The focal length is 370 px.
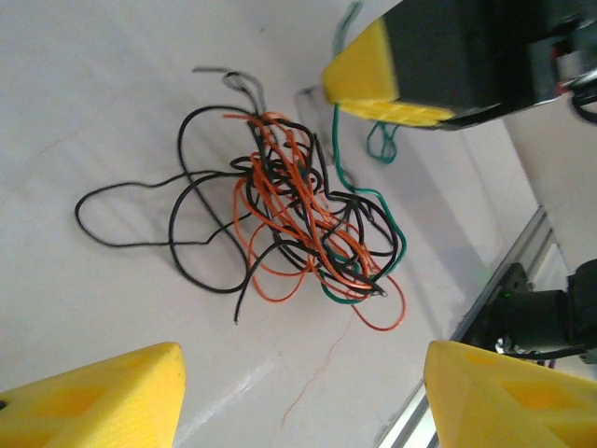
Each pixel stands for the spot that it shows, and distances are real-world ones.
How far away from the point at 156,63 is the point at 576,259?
722 mm

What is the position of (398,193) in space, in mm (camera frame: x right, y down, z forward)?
(95, -28, 349)

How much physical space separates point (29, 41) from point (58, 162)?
0.204 ft

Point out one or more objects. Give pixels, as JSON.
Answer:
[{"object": "green cable", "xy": [335, 140]}]

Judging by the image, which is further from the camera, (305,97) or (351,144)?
(351,144)

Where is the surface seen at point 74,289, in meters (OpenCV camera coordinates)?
(-0.101, 0.030, 0.163)

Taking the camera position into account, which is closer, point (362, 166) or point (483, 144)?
point (362, 166)

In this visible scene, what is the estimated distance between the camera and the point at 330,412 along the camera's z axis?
23.6 cm

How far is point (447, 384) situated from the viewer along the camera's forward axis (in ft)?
0.266

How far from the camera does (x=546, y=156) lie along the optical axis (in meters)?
0.608

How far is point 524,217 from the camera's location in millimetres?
562

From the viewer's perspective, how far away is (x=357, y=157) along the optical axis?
322 millimetres

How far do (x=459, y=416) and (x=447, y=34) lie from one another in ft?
0.466

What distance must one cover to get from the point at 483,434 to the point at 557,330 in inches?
14.54

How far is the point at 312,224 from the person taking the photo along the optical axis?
20.1 centimetres

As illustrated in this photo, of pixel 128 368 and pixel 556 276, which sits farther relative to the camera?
pixel 556 276

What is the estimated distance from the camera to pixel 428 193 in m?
0.386

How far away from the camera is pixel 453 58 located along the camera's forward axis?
0.151 metres
